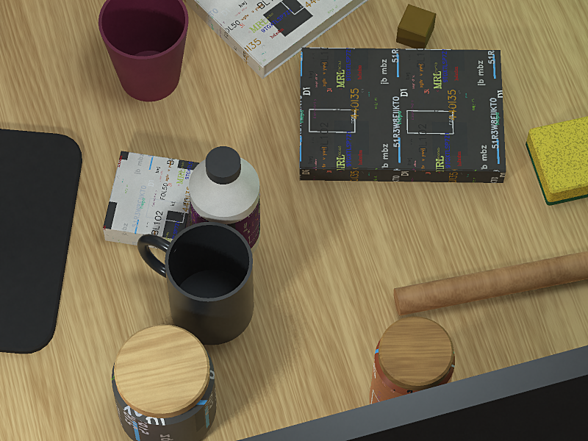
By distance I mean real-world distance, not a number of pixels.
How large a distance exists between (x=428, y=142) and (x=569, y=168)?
0.428 ft

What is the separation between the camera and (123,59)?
1661 mm

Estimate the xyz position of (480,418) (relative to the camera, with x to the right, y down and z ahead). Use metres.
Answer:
(0.127, 0.135, 1.257)

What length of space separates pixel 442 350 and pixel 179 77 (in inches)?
16.34

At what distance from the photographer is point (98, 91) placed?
1749 millimetres

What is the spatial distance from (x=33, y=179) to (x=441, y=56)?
39.9 centimetres

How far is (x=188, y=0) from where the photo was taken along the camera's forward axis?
1783mm

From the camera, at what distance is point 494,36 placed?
70.12 inches

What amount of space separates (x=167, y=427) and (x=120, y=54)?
349 mm

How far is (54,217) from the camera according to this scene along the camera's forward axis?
5.504 ft

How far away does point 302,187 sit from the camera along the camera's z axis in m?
1.706

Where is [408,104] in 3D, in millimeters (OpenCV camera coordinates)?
(107, -109, 1719)

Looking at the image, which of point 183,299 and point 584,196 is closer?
point 183,299

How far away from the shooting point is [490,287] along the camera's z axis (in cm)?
163.7

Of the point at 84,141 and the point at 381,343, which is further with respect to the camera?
the point at 84,141

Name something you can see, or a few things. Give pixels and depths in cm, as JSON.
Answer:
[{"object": "cube", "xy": [415, 27], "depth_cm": 175.1}, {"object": "book", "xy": [401, 115], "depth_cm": 171.3}]

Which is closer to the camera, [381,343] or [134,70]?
[381,343]

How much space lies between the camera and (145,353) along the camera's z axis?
1529 mm
